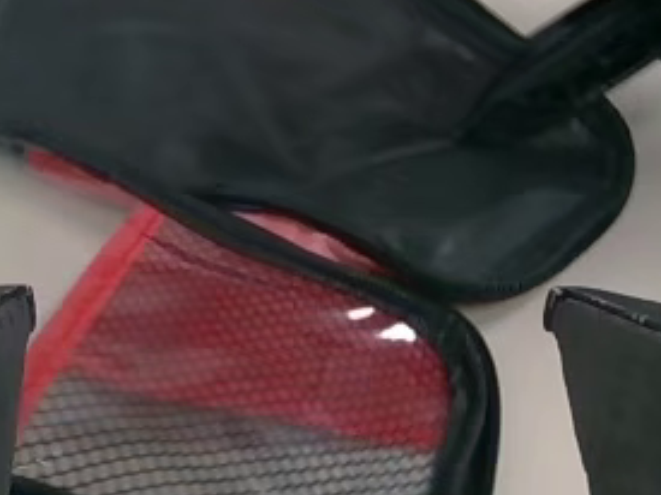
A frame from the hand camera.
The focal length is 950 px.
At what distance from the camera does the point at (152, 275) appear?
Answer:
28.4 centimetres
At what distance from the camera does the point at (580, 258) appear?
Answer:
31.6 centimetres
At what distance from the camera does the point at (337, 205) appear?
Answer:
31.7 centimetres
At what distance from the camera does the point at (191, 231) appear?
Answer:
29.7 centimetres
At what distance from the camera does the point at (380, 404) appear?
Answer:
26.5 centimetres
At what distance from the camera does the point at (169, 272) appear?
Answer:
28.6 centimetres
